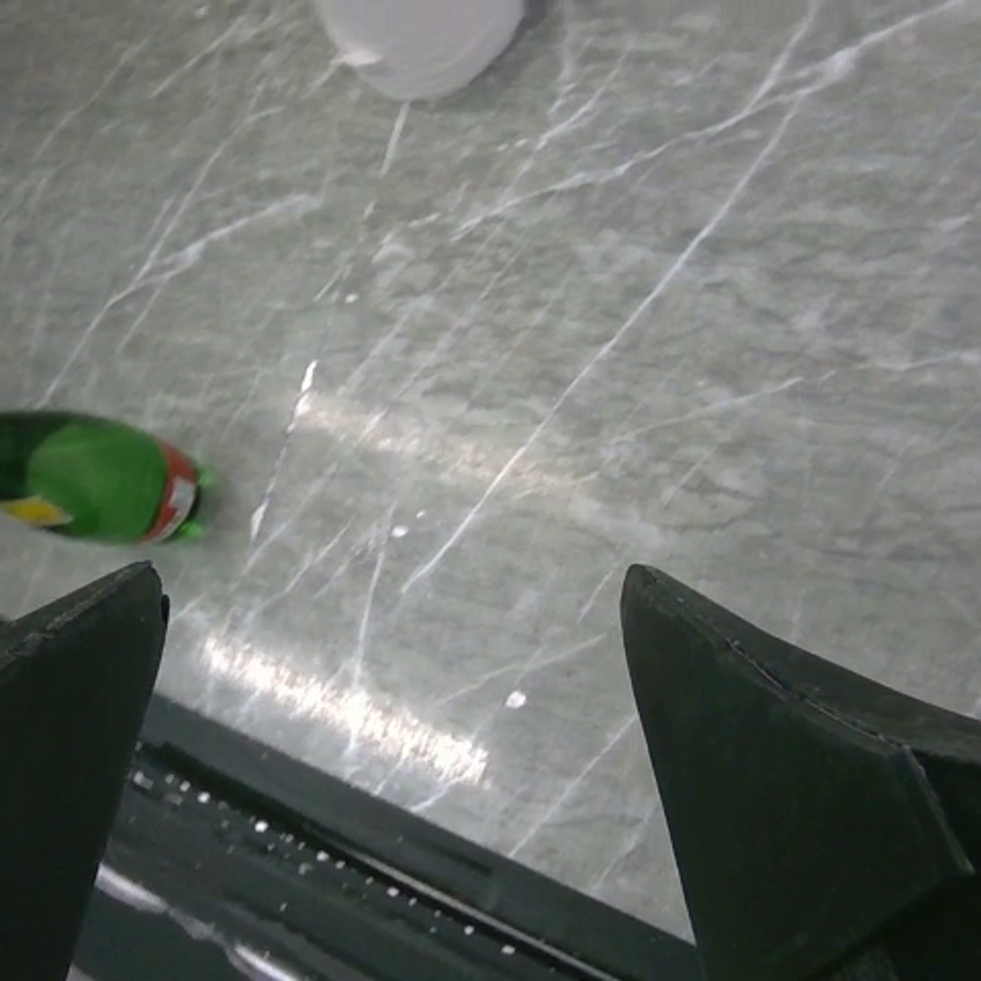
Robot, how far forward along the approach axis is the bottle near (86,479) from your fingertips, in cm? About 17.1 cm.
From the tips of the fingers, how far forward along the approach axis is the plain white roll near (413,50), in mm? Approximately 383 mm.
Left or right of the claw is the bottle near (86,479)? For the bottle near (86,479), it's left.
